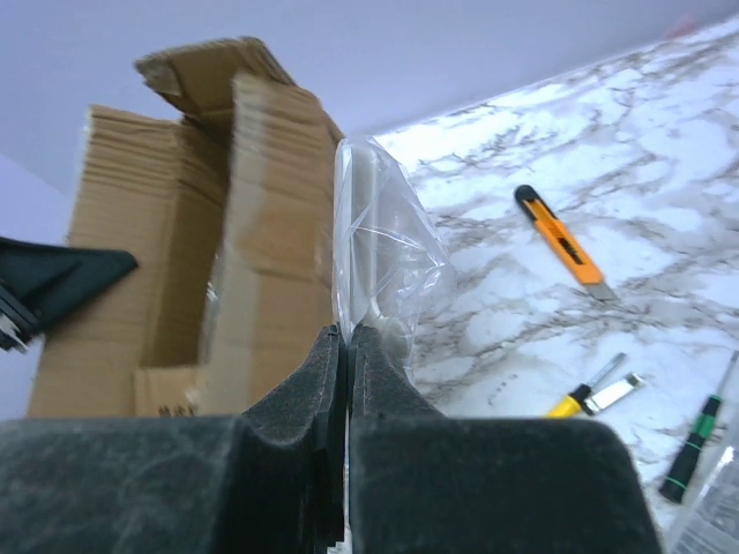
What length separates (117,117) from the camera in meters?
0.366

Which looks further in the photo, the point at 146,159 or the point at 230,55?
the point at 146,159

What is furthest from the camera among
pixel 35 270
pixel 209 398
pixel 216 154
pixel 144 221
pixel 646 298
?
pixel 646 298

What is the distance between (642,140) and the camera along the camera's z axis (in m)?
0.549

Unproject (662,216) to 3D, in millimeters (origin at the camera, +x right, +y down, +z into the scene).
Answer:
(318, -70, 493)

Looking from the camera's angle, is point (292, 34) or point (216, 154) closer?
point (216, 154)

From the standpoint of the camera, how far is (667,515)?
0.371m

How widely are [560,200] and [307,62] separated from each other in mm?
404

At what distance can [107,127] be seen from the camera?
0.361m

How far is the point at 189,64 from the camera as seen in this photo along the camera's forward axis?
13.47 inches

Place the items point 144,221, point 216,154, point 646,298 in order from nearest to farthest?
point 144,221, point 216,154, point 646,298

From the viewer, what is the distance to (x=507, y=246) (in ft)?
1.820

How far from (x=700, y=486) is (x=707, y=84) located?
1.544 feet

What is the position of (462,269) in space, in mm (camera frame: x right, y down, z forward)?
(111, -14, 565)

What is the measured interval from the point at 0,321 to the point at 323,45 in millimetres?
527

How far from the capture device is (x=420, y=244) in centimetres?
17.1

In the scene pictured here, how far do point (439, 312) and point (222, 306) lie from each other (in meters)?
0.323

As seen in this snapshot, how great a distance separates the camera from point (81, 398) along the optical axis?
311 millimetres

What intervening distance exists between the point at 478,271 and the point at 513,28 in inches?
13.45

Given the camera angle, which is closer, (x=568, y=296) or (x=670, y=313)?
(x=670, y=313)

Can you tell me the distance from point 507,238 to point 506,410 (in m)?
0.211

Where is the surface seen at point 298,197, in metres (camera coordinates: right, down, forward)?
(-0.052, -0.057, 0.315)

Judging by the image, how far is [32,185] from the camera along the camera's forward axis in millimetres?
846
